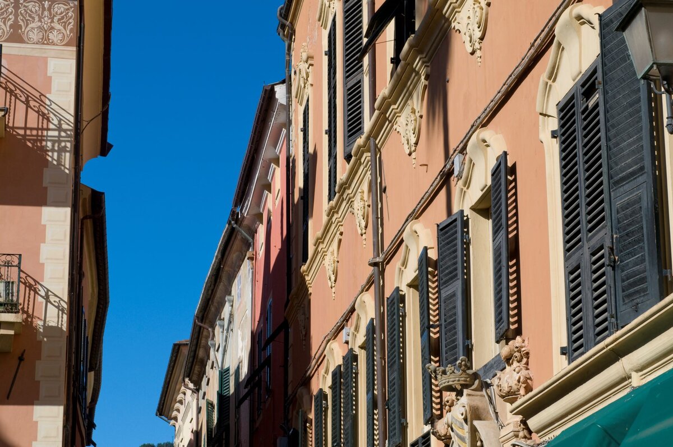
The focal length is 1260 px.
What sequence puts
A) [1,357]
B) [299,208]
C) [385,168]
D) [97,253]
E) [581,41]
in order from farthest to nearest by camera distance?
[97,253]
[299,208]
[1,357]
[385,168]
[581,41]

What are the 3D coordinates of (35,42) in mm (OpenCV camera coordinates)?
(-4700, -2824, 19688)

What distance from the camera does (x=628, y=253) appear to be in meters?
7.05

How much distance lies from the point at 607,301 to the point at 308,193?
14863mm

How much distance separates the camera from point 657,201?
6785 millimetres

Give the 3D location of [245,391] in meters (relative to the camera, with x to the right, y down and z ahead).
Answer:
(-2.25, 4.15, 31.22)

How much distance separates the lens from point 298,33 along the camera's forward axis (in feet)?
80.0

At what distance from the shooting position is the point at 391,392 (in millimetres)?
13516

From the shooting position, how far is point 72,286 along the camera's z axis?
19.0m

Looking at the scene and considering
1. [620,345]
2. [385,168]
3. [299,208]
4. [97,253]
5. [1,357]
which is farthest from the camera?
[97,253]

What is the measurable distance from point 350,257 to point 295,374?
18.5ft

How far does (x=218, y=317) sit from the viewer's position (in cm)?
3966

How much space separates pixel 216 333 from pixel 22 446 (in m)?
22.8

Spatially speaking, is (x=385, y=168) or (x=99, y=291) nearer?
(x=385, y=168)

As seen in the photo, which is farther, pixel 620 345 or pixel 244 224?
pixel 244 224

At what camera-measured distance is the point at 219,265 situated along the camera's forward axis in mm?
36375

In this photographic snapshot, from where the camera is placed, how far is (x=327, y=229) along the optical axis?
1938cm

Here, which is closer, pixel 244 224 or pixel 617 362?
pixel 617 362

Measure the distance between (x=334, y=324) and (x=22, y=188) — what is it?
5.09 m

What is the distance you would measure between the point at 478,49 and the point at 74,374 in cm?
1158

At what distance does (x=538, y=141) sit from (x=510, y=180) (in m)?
0.63

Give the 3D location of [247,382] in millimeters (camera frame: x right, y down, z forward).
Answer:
(-2005, 3558, 28312)

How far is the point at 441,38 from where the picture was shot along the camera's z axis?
1231 cm
